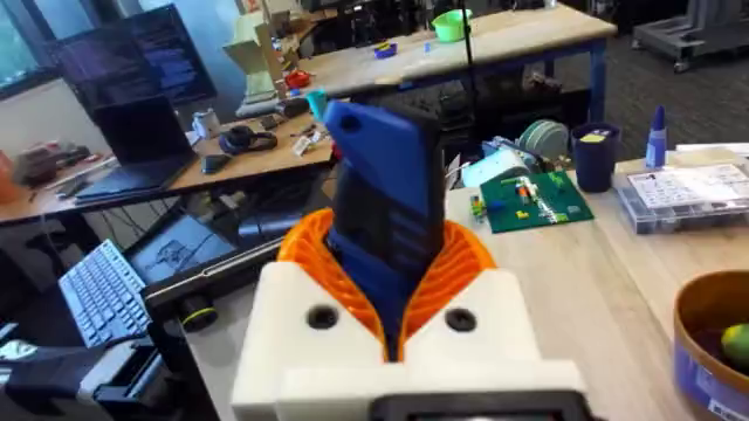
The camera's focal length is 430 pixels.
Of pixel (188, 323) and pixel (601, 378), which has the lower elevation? pixel (601, 378)
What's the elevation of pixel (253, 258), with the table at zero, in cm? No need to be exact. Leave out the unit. 29
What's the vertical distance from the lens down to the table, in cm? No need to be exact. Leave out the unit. 43
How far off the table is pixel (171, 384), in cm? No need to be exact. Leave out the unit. 19
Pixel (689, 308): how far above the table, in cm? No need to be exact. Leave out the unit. 6
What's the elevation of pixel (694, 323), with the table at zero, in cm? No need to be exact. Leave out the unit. 4
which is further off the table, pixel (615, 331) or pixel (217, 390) pixel (217, 390)
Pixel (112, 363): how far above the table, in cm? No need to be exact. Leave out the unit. 19
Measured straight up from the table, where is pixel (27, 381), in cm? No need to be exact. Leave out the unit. 18
